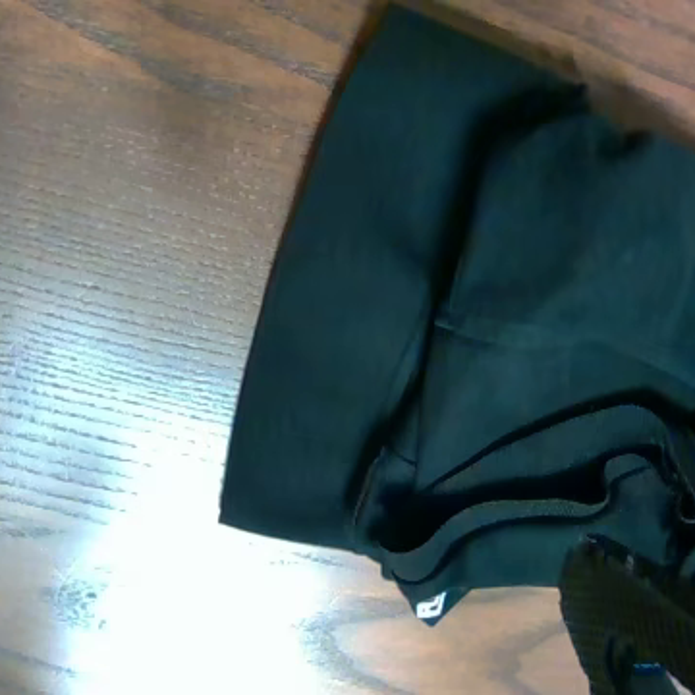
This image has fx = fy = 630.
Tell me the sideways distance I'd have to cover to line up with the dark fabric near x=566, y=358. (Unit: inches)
Right 4.9 inches.

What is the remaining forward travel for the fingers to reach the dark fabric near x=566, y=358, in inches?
6.3 inches.

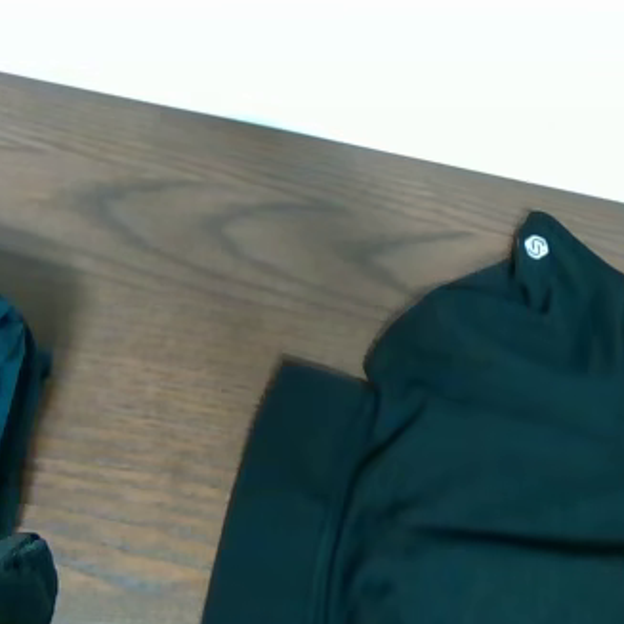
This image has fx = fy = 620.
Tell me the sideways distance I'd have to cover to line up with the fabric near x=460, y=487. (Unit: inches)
Right 3.0 inches.

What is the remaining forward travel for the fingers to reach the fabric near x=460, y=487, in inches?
10.6 inches.

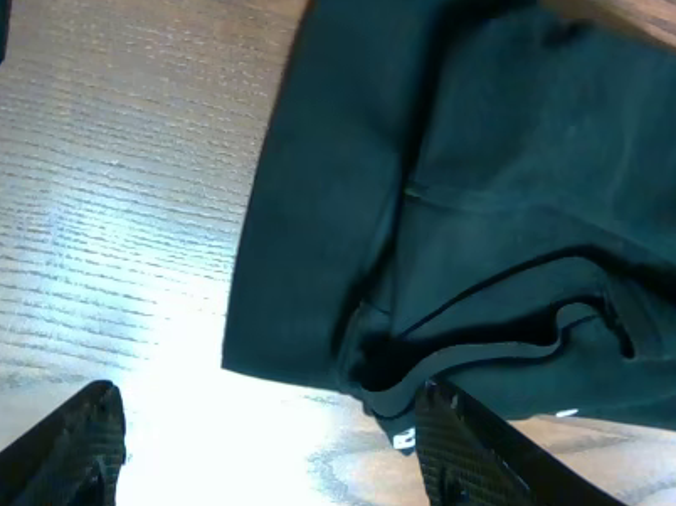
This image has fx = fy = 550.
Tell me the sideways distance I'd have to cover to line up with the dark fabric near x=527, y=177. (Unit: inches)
Right 4.6 inches.

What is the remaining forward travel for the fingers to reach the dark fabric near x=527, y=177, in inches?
6.3 inches.

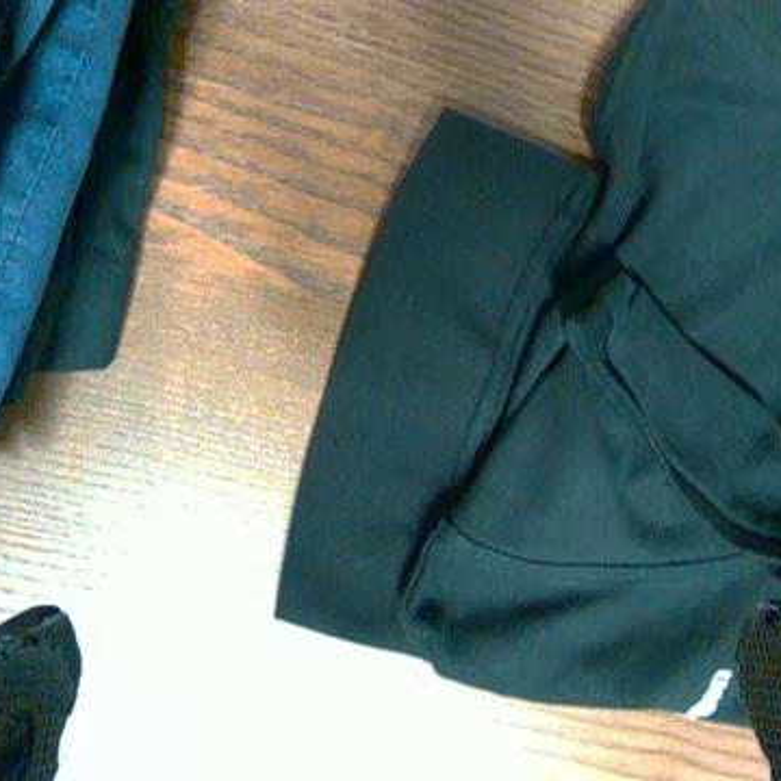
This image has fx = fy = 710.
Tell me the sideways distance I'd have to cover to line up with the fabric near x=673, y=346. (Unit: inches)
Right 4.2 inches.

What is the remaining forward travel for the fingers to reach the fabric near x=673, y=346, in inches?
7.8 inches.

